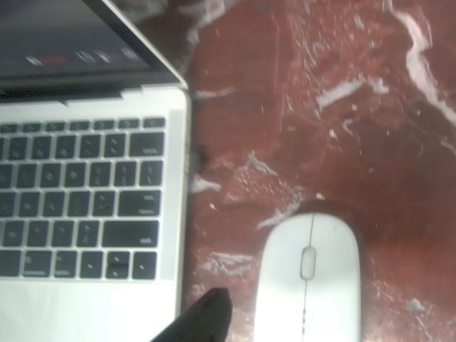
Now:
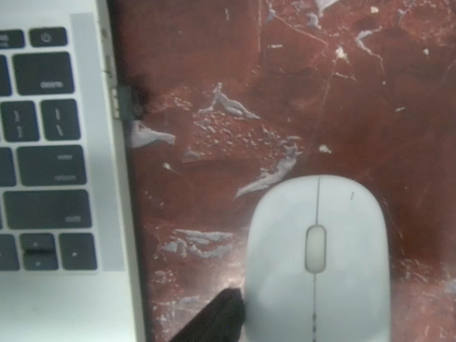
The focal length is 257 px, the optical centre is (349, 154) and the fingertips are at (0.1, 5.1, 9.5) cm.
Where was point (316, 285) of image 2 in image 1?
[307, 288]
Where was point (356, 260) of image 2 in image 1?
[337, 272]
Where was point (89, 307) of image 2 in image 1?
[144, 309]
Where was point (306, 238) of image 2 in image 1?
[302, 256]
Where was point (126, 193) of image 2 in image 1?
[183, 223]
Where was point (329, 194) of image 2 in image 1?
[319, 226]
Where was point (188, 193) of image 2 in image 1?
[224, 226]
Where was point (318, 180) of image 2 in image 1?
[312, 216]
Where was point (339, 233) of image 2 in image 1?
[325, 253]
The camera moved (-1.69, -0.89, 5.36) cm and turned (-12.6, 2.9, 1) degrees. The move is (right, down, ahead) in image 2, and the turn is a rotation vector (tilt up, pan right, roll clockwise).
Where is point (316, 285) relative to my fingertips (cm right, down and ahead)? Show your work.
Match in image 1: (307, 288)
Lens distortion: small
With the camera's turn undone = (307, 288) rotated by (12.6, -2.9, -1) degrees = (299, 224)
Parallax in y = 224 − 285 = -61 px
Pixels from centre = 224 − 154 = 70 px
Depth = (focal length × move down − pixels from centre × move ahead) / parallax = (257 × (-0.89) − 70 × 5.36) / (-61) = (-228.73 − 375.2) / (-61) = -603.93 / (-61) = 9.9 cm
Right of the camera ≈ -1.3 cm
Down from the camera ≈ 4.7 cm
From the fingertips = (right, down, depth) − fingertips = (-1.3, 4.7, 9.9) − (0.1, 5.1, 9.5) = (-1.4, -0.4, 0.4) cm
If I closed now, would that point be between the fingertips? yes
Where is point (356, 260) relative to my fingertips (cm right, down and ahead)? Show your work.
Match in image 1: (337, 272)
Lens distortion: small, but non-square pixels can throw off triangulation
Depth by eye ≈ 9.7 cm
Right of the camera ≈ 0.3 cm
Down from the camera ≈ 3.7 cm
From the fingertips = (right, down, depth) − fingertips = (0.3, 3.7, 9.7) − (0.1, 5.1, 9.5) = (0.2, -1.4, 0.2) cm
If I closed now, would that point be between the fingertips? maybe
